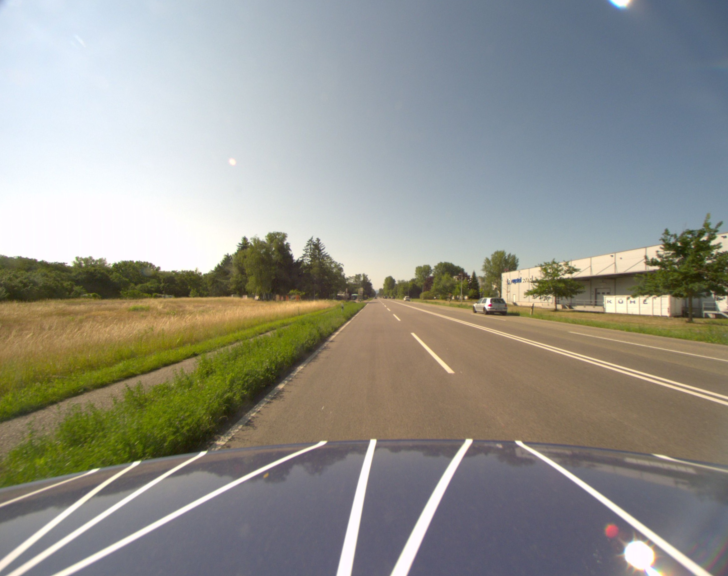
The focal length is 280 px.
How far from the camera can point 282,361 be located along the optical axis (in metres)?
6.16

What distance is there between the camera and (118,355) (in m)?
7.50

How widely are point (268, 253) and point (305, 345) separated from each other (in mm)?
63191

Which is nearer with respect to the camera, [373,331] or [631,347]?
[631,347]

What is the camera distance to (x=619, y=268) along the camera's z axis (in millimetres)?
42843

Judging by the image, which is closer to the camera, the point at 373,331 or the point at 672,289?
the point at 373,331

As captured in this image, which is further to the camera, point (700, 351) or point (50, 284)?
point (50, 284)

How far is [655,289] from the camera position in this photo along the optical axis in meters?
18.3

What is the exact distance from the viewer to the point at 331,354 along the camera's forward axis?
825 centimetres

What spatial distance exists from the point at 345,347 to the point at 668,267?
905 inches

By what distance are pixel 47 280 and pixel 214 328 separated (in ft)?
264

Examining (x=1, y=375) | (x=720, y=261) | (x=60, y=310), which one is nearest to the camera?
(x=1, y=375)

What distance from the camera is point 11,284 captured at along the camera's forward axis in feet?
174

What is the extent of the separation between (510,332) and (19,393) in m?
13.7

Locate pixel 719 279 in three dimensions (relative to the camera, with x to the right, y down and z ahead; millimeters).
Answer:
(21348, -533, 16318)

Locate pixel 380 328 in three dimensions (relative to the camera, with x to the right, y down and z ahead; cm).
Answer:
(81, 203, 1391)

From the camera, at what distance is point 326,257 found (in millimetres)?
78764

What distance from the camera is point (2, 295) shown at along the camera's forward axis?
5023 cm

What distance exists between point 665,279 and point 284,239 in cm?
6673

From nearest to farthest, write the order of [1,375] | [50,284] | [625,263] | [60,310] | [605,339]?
[1,375] → [605,339] → [60,310] → [625,263] → [50,284]

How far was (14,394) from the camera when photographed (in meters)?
5.19

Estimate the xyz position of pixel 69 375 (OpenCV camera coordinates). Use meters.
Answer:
(-6.36, 1.89, 6.27)

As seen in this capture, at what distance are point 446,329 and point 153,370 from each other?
35.3 feet
